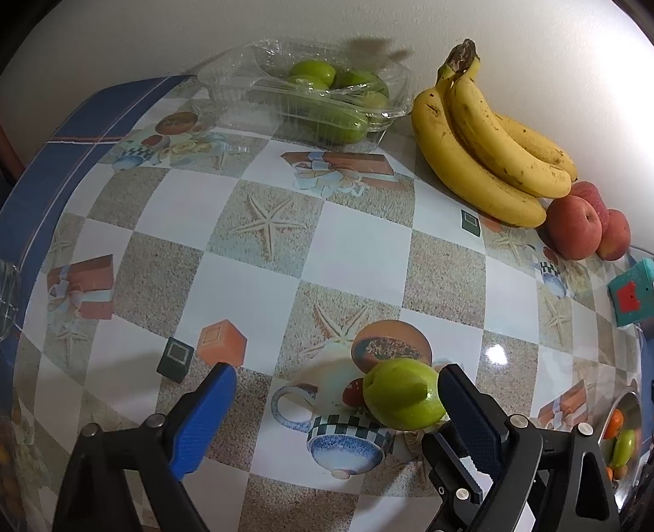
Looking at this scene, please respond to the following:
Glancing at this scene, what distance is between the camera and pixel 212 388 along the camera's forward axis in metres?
0.087

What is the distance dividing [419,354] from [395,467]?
2.93 inches

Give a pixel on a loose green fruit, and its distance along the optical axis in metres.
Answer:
[402, 394], 0.112 metres

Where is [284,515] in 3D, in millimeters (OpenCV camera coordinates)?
(-27, 143, 102)

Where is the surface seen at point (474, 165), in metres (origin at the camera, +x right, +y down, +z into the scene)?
(0.124, -0.088, 0.190)

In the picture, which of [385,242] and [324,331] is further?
[385,242]

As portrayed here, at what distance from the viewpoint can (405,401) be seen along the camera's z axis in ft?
0.363

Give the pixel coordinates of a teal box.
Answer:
(632, 292)

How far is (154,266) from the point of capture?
154mm

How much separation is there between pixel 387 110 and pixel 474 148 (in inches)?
3.28

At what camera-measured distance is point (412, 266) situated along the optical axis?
0.579 ft

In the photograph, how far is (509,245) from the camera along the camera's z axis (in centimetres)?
20.0

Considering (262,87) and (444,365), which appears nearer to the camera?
(444,365)

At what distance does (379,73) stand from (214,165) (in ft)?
0.671

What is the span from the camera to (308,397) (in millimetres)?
137

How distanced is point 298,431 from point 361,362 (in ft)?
0.181

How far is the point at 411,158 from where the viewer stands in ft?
0.759

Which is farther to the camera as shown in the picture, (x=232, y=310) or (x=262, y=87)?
(x=262, y=87)

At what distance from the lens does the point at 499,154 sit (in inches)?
6.82
